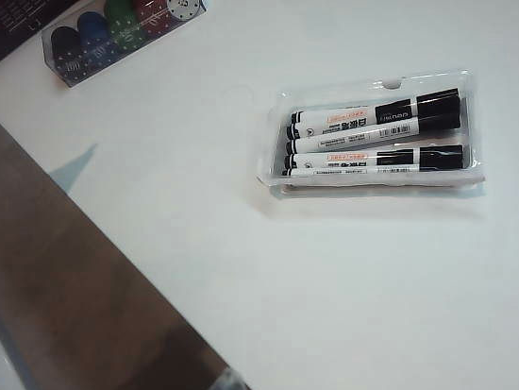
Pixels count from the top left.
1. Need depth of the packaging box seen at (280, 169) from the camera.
0.372 m
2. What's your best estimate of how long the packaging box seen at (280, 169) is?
0.174 m
